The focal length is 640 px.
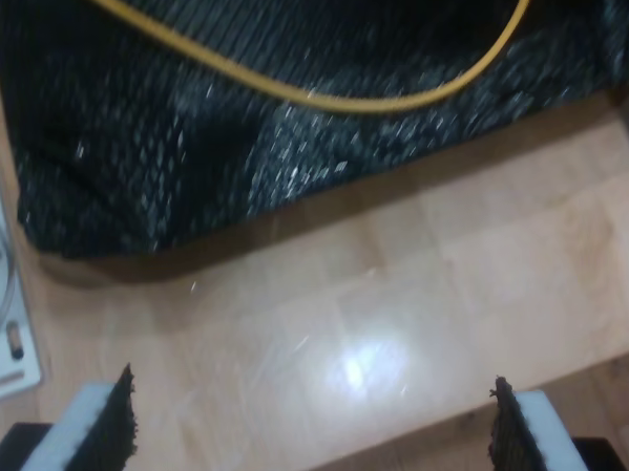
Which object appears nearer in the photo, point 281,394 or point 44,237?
point 44,237

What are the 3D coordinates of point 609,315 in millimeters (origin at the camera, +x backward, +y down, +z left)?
(-477, 59, -219)

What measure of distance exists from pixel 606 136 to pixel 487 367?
0.697 ft

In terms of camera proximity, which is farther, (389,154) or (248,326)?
(248,326)

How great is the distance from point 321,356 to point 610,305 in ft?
0.72

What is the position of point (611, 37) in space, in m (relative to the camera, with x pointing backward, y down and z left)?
(-0.443, -0.137, -0.205)

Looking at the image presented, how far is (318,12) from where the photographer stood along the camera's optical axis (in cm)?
44.4

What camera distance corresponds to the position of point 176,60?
0.43 meters

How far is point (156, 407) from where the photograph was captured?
0.45 meters

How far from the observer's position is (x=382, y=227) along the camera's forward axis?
1.607ft

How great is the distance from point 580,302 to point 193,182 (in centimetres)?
29.6

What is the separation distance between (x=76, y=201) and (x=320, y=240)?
17.6 cm

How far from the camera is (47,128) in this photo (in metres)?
0.42

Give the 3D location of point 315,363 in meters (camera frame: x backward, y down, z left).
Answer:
(-0.463, 0.093, -0.001)

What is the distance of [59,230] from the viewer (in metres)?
0.41

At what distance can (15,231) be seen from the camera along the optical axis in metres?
0.48

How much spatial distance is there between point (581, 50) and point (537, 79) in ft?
0.13

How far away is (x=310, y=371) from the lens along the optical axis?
1.512 ft

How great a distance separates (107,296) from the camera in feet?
1.55

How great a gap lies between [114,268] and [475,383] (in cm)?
27.7
